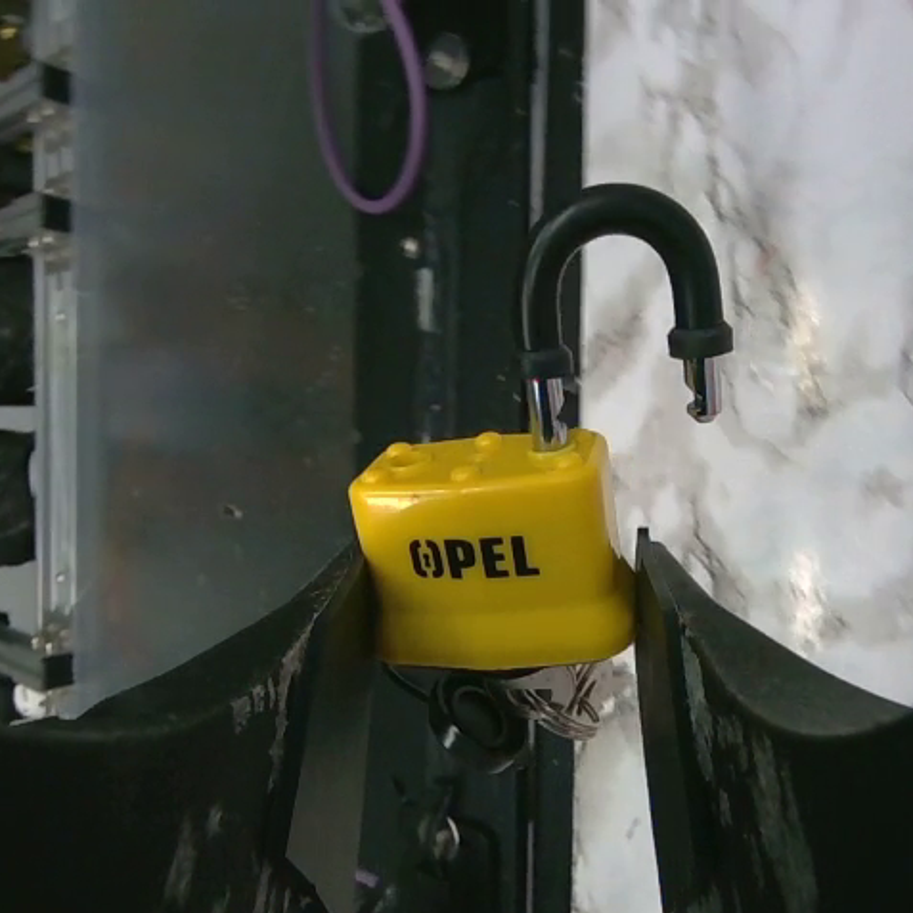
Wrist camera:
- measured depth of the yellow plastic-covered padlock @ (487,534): 12.2 cm
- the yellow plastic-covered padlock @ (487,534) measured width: 4.3 cm
